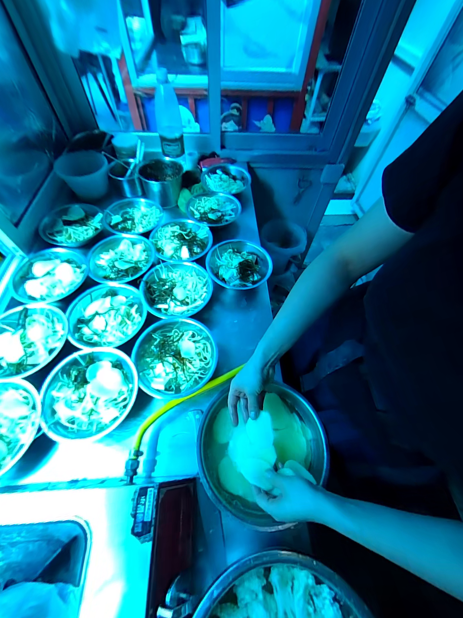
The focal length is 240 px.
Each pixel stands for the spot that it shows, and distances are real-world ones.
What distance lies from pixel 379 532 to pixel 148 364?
472 millimetres

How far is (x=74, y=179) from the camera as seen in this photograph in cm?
82.8

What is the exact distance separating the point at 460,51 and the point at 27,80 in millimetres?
2401

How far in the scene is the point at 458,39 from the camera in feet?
4.761

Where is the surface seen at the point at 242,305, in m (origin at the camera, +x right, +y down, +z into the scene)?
(0.030, -0.009, 0.682)

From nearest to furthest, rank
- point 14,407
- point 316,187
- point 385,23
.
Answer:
point 14,407 → point 385,23 → point 316,187

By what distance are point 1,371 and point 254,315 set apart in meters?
0.591

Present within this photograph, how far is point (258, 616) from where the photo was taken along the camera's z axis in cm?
33.1

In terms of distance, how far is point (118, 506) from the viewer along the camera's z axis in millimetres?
359

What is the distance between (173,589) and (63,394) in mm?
380

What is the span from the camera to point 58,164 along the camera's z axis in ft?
2.720

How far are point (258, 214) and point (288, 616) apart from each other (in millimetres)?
1356

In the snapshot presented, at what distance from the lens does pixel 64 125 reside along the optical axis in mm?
906

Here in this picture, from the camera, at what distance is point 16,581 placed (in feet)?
1.014

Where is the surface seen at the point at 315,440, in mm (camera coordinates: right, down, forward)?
(168, 262, 477)

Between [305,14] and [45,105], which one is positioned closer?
[45,105]

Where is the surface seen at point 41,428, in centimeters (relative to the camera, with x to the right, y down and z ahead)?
(-35.9, 22.6, 45.2)

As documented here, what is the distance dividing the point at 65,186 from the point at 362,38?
109.9cm

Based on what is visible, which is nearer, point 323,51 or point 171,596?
point 171,596

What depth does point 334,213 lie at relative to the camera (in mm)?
2052

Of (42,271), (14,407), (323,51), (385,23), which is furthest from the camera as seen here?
(323,51)

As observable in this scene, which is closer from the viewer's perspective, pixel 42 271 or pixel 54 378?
pixel 54 378

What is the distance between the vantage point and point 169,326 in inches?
23.51
